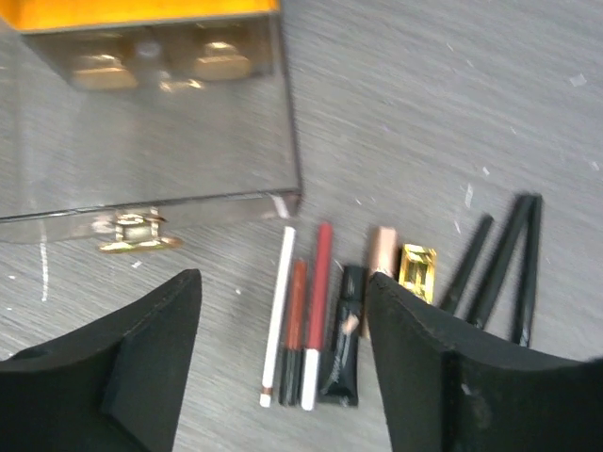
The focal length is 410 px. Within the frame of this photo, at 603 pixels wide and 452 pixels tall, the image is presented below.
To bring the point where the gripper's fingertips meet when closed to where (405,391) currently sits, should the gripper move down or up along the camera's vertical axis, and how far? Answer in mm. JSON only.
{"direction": "down", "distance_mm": 20}

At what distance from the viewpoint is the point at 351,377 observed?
0.925 feet

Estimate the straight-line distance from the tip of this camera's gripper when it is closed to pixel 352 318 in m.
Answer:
0.146

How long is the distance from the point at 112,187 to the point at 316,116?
6.60 inches

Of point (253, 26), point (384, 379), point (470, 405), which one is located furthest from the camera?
point (253, 26)

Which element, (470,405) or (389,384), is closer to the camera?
(470,405)

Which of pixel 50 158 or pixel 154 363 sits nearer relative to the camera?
pixel 154 363

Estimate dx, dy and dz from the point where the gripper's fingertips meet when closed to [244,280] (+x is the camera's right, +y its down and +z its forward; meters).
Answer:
(-0.035, 0.020, 0.152)

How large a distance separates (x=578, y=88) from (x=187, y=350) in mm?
368

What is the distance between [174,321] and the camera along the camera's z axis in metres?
0.113

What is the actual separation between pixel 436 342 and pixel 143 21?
10.27 inches

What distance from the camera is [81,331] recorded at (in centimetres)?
8.9

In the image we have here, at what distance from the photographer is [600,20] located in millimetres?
348

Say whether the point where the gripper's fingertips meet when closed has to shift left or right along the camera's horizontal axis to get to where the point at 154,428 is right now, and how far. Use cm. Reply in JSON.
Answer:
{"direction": "left", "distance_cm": 2.8}

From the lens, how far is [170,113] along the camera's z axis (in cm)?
32.0

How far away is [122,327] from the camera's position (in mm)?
90

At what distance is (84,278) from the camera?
296mm

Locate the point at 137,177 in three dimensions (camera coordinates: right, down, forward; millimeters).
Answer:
(-127, -37, 311)

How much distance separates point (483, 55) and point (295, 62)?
155 mm

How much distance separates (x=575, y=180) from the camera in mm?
323

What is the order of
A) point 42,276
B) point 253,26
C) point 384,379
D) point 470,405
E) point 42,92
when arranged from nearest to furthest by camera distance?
point 470,405 < point 384,379 < point 253,26 < point 42,276 < point 42,92

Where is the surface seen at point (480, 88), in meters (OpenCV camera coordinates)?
(0.145, -0.111, 0.333)

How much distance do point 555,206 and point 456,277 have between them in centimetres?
9.8

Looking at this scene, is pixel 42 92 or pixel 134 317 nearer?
pixel 134 317

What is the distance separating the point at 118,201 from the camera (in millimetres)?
307

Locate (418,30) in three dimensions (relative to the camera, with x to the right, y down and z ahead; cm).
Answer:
(9.7, -16.1, 34.0)

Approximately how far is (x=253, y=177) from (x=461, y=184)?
0.160m
